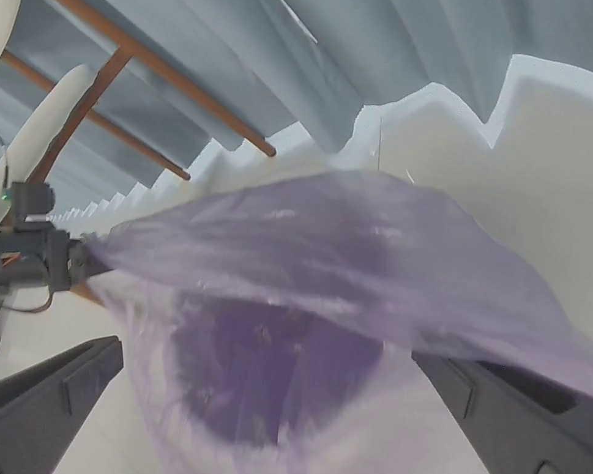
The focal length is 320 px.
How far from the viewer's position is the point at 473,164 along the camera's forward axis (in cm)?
41.0

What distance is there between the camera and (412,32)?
1.238 ft

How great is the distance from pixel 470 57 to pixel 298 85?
22.7cm

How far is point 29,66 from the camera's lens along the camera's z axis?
507 mm

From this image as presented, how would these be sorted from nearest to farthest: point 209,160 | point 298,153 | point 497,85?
point 497,85 < point 298,153 < point 209,160

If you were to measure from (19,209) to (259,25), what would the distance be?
33.4 centimetres

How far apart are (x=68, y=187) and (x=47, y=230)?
123.5 centimetres

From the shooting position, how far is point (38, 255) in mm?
230

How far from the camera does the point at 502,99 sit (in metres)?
0.41

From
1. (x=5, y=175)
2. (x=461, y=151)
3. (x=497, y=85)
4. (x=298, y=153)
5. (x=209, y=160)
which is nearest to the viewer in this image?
(x=5, y=175)

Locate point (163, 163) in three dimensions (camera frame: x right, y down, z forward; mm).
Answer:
(-371, -198, 819)

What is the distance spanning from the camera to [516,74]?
0.40 metres

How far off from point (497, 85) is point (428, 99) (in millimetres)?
147

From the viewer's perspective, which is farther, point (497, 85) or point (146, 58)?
point (146, 58)

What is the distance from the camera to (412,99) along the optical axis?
50.0 centimetres

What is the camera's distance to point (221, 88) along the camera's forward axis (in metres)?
0.52

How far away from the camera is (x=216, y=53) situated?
0.46 meters

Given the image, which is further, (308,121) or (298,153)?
(298,153)

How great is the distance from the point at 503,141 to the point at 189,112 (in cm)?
57.7

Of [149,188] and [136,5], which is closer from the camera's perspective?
[136,5]

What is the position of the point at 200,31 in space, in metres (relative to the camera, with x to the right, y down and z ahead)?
(-0.151, -0.324, 0.422)

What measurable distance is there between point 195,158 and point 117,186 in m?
0.40

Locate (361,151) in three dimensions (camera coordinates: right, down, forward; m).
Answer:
(0.117, -0.148, 0.544)
